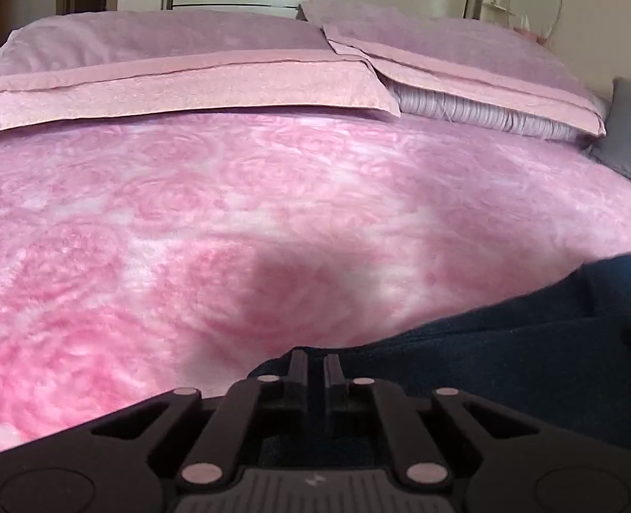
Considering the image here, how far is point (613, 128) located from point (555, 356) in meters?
0.983

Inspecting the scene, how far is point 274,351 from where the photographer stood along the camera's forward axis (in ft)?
0.645

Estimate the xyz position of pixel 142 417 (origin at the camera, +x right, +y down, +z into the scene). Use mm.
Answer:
(-42, 38, 80)

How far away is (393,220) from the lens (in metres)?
0.352

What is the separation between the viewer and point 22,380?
14.4 centimetres

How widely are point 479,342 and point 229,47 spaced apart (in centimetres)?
55.2

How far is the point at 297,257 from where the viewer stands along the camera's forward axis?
0.278m

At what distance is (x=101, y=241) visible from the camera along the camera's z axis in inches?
10.41

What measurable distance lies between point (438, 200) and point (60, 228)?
0.382m

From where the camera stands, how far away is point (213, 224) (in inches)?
11.98

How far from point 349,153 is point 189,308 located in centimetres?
34.7

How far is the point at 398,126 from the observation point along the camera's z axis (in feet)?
2.102

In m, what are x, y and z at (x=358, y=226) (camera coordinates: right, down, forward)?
(0.038, -0.027, 0.333)

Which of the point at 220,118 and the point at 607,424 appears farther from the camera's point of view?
the point at 220,118

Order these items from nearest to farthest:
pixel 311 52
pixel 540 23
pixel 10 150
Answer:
pixel 10 150 → pixel 311 52 → pixel 540 23

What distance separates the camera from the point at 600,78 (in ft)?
3.810

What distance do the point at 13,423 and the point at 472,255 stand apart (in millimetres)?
349

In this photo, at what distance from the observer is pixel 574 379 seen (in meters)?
0.155

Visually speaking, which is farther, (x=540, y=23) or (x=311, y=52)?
(x=540, y=23)

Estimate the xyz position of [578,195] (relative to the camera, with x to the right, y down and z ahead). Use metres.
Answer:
(0.442, -0.107, 0.531)

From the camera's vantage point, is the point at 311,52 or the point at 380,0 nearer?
the point at 311,52

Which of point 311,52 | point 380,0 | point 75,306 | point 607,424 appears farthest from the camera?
point 380,0

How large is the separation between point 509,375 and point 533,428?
0.328 ft
